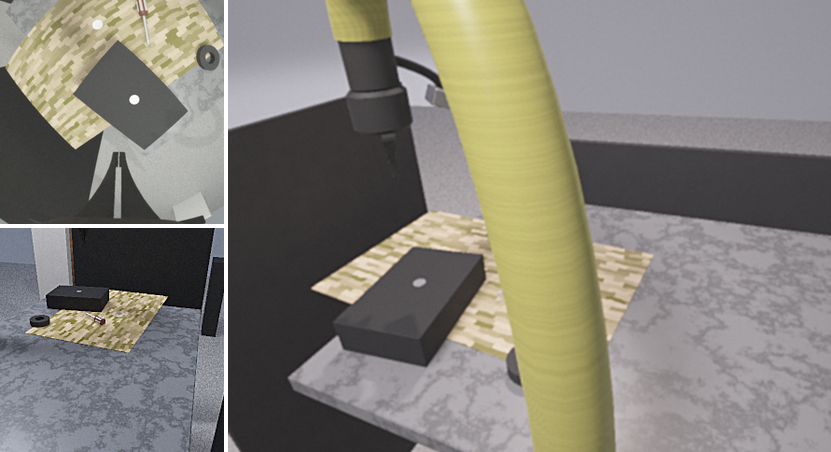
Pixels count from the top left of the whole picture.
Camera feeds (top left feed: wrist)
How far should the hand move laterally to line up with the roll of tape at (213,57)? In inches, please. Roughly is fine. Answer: right by 10
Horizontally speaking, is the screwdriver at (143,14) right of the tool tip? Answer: Yes.
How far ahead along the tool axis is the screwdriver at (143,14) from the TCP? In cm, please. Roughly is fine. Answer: 21
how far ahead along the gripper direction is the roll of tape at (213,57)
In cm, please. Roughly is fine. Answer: 21
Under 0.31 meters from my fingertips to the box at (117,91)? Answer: Yes.
